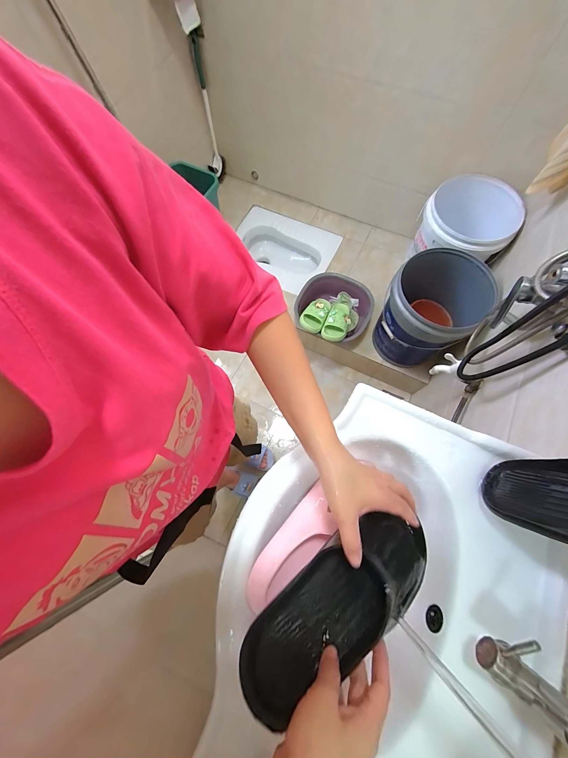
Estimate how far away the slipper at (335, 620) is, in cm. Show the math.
Edge pixels: (420, 525), (247, 706)
True size across the line of sight: about 25.5 cm
Apparent size = sqrt((420 - 247)^2 + (706 - 525)^2) = 250 px
Focal length: about 270 px
Distance from the camera = focal length * true size / apparent size = 270 * 25.5 / 250 = 27.5 cm
